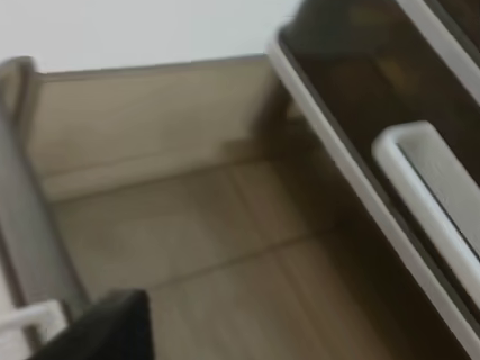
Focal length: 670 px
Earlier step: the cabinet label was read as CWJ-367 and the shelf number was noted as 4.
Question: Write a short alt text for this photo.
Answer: A blurry, tilted view of a brownish surface beside dark panels with pale edges.

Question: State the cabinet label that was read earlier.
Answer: CWJ-367

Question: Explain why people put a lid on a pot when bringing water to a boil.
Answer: A lid traps heat and steam, so the water boils sooner.

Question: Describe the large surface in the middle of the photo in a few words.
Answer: Beige-brown, with thin tile-like lines

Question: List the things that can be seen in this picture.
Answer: Dark panels with pale edges, a whitish handle-like bar, a beige-brown surface, a long grey shape, a white area at the top and a dark shape at the bottom.

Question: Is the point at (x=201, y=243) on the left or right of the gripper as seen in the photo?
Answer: Left

